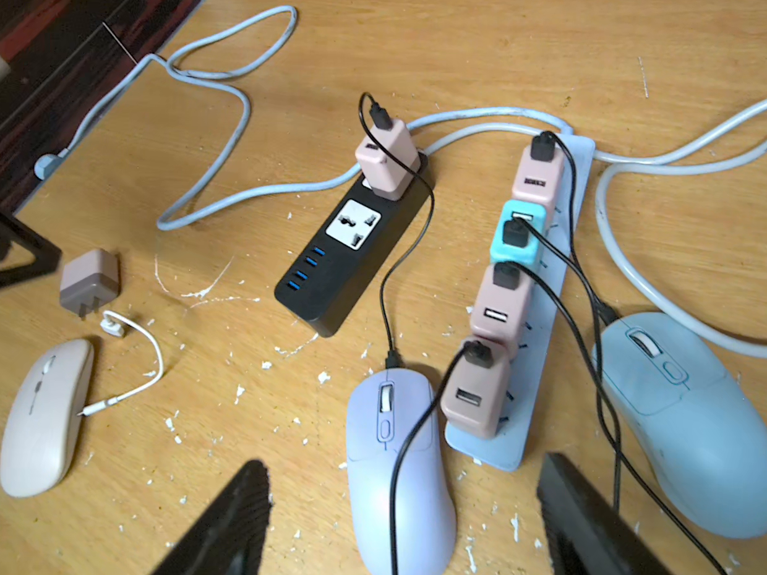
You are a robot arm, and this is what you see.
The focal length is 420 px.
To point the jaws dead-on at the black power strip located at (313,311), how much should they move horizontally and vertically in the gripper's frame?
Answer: 64 millimetres left, 87 millimetres down
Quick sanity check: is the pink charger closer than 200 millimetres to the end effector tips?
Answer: No
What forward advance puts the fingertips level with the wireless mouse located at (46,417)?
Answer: Approximately 164 millimetres
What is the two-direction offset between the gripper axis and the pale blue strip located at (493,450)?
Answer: 50 millimetres right, 113 millimetres down
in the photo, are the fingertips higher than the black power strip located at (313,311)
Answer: No
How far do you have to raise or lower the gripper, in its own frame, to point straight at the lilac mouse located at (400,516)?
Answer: 133 millimetres down
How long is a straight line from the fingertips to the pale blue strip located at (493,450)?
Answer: Approximately 157 millimetres
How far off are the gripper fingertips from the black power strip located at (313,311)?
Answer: Approximately 213 millimetres
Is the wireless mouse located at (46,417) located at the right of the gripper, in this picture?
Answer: No
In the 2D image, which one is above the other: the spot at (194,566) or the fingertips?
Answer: The fingertips
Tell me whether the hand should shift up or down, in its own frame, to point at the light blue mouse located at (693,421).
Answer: Down
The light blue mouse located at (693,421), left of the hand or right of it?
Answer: Right
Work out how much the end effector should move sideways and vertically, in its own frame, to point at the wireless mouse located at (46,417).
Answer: 273 millimetres left, 166 millimetres down
